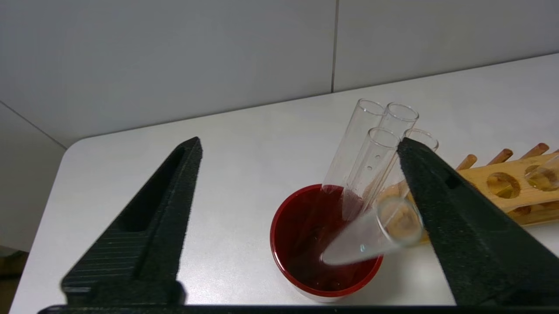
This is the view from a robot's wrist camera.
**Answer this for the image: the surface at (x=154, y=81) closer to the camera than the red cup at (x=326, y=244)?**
No

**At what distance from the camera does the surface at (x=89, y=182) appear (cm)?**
36.7 cm

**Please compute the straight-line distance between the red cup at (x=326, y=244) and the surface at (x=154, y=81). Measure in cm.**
27.3 cm

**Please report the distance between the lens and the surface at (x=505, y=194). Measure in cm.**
21.1 cm

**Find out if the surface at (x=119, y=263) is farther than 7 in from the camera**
No

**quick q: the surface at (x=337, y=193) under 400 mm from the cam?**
Yes

